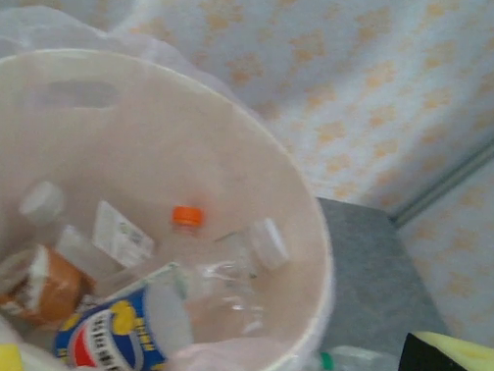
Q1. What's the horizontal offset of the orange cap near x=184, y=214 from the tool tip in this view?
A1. left: 2.6 cm

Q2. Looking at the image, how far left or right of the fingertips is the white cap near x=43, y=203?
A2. left: 14.7 cm

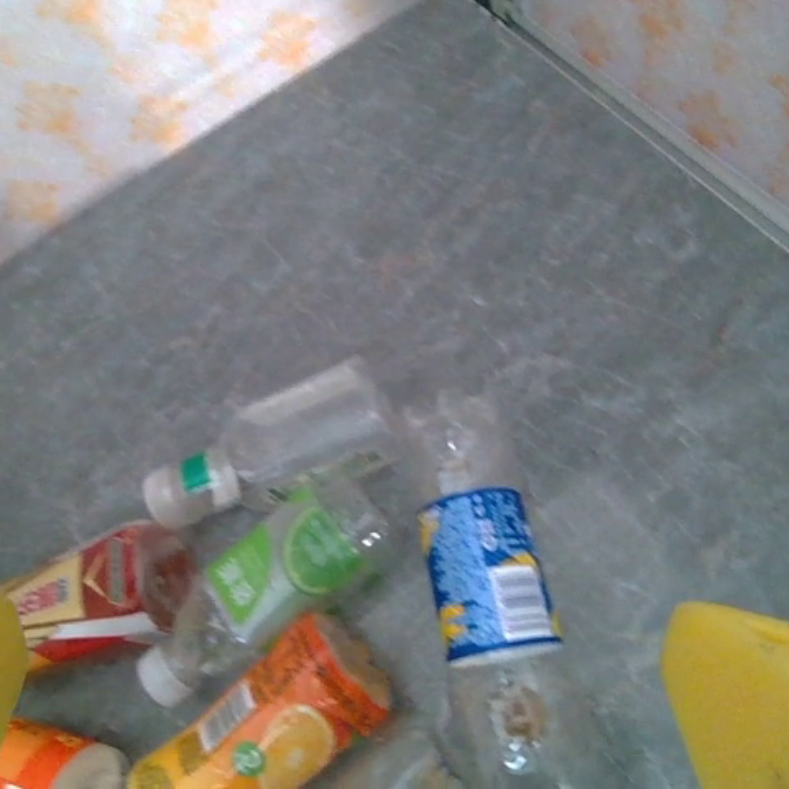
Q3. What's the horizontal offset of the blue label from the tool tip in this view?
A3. right: 6.8 cm

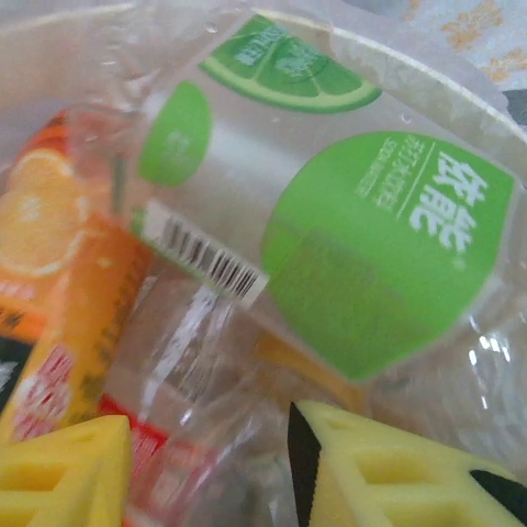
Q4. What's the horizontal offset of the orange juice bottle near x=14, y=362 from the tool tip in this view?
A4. left: 5.2 cm

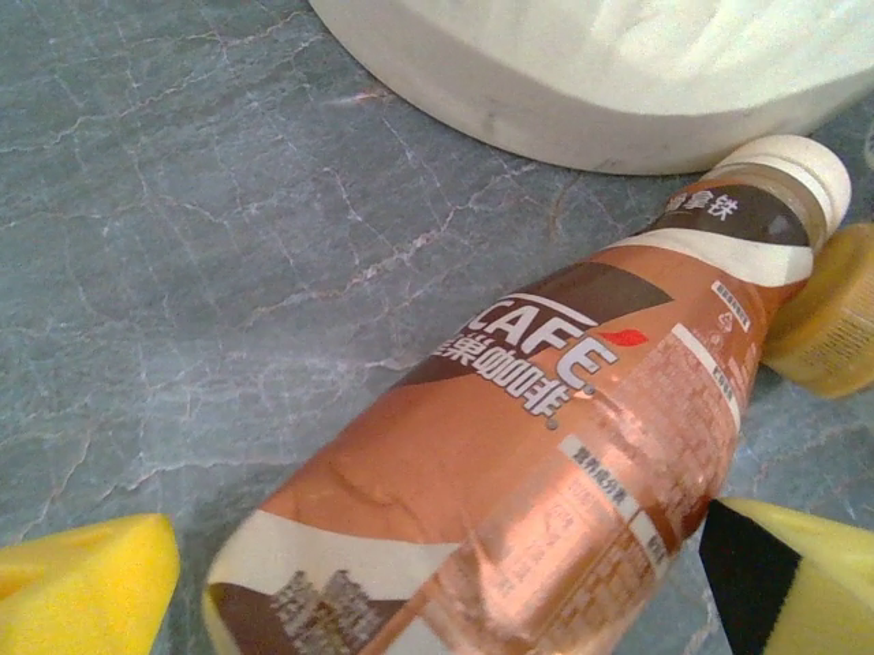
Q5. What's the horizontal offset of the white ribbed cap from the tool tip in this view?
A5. right: 8.6 cm

